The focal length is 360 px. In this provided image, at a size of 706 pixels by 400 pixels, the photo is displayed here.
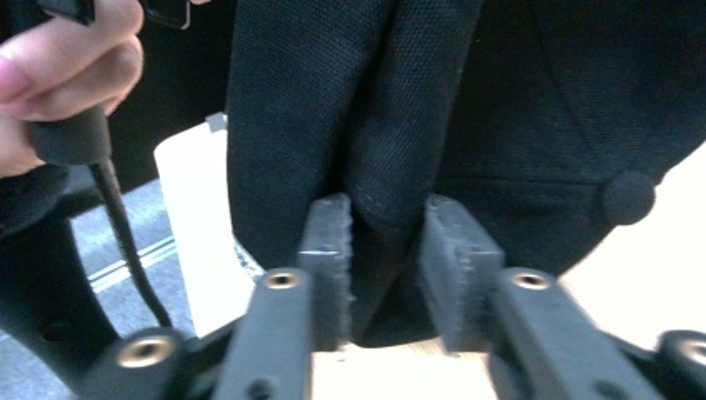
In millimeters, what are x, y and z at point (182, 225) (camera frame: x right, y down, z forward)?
(-135, 21, 286)

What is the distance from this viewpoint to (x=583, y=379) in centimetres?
4.6

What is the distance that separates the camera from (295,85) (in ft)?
0.284

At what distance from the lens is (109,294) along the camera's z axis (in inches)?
43.72

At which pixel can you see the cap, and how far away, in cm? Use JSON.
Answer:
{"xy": [500, 100], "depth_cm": 14.1}

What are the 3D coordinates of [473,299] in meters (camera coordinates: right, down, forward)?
(0.024, 0.020, 0.072)

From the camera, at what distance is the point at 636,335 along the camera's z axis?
0.158 m

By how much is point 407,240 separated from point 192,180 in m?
0.289

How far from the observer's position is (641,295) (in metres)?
0.171

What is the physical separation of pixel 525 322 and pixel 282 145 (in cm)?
6.7

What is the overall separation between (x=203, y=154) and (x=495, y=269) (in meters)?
0.352

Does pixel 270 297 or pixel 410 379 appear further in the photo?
pixel 410 379

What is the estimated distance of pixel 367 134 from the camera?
9.0cm

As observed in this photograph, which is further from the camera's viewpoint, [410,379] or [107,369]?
[410,379]

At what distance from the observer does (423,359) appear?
0.555 ft

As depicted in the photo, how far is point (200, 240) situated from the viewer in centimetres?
26.7

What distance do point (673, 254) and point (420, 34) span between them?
19.3cm

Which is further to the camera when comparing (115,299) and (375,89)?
(115,299)
